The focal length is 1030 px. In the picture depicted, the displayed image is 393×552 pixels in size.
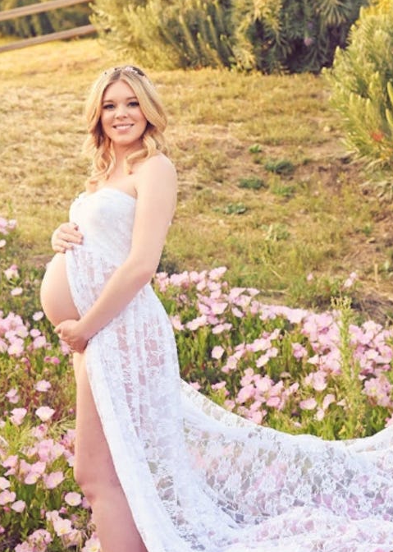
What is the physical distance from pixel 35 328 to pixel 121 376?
77.0 inches

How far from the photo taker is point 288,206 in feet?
25.6

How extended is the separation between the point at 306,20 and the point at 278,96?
1.25 m

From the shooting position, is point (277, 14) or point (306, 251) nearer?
point (306, 251)

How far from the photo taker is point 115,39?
1237 cm

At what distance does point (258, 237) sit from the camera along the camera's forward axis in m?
7.21

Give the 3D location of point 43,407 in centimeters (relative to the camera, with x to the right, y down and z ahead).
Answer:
(-61, 52, 414)

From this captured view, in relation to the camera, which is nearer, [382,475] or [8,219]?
[382,475]

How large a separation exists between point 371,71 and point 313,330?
114 inches

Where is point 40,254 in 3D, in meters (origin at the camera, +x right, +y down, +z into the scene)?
(-0.98, -0.14, 6.47)

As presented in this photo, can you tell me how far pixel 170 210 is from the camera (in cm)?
311

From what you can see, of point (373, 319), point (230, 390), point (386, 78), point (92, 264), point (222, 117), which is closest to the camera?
point (92, 264)

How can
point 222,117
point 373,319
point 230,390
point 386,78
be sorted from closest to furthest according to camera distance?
point 230,390
point 373,319
point 386,78
point 222,117

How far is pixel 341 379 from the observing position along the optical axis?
4.37 meters

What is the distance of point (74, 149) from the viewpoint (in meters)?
8.86

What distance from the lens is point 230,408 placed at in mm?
4327

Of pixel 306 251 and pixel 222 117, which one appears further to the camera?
pixel 222 117

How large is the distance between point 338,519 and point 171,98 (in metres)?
7.39

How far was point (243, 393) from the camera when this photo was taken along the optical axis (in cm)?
437

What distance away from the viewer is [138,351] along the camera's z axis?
123 inches

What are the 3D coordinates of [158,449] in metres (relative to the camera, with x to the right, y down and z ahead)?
(-0.12, 0.54, 3.19)

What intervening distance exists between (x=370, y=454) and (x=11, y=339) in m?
1.85

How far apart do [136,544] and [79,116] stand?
23.9 ft
